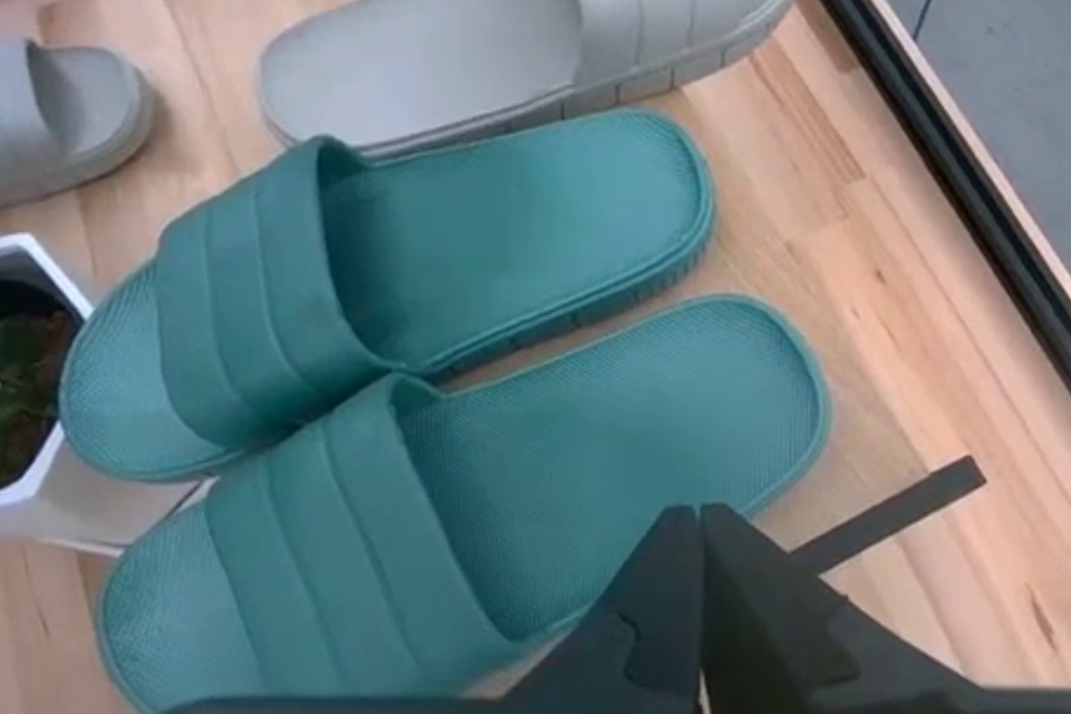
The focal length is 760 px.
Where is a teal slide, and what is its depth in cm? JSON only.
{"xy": [393, 550], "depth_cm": 22.5}
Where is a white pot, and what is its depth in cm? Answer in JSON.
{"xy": [76, 508], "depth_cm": 34.3}
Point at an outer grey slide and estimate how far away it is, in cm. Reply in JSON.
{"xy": [17, 116], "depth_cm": 47.1}
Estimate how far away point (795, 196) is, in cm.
48.9
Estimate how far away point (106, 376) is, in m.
0.29
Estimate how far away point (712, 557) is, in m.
0.09
